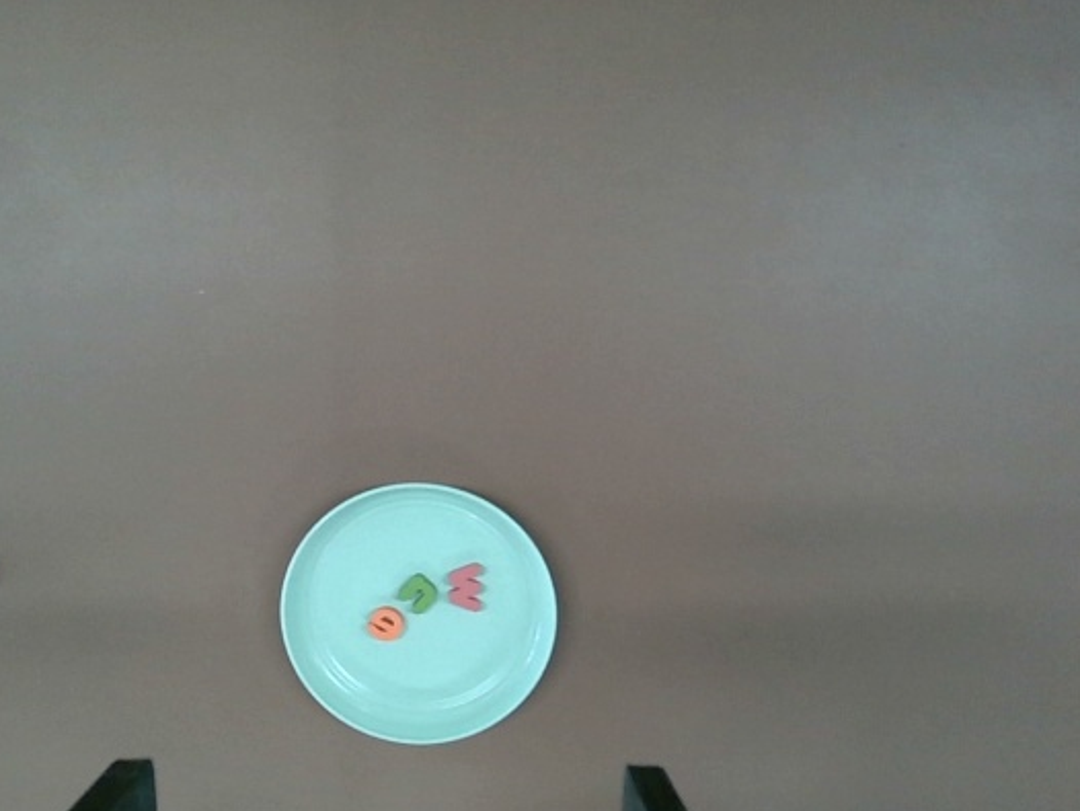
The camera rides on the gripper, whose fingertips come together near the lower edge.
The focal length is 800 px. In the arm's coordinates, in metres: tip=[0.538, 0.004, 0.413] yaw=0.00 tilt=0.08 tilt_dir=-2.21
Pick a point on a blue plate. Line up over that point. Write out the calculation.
Blue plate: at (382, 567)
Where the gripper would land: (455, 473)
Gap right in the picture: about -0.054 m
Gap up in the picture: about -0.069 m
Picture right, in the arm's axes = (cos(yaw), sin(yaw)) = (cos(0.00), sin(0.00)) = (1.000, 0.000)
Picture up, in the arm's axes = (-sin(yaw), cos(yaw)) = (0.000, 1.000)
Move = gap right * picture right + gap up * picture up = -0.054 * (1.000, 0.000) + (-0.069) * (0.000, 1.000) = (-0.054, -0.069) m
Target = tip + move = (0.538, 0.004) + (-0.054, -0.069) = (0.484, -0.065) m
Distance to move = sqrt((-0.054)^2 + (-0.069)^2) = 0.088 m
Lined up before the move (within 0.02 m)? 0.088 >= 0.02, so no
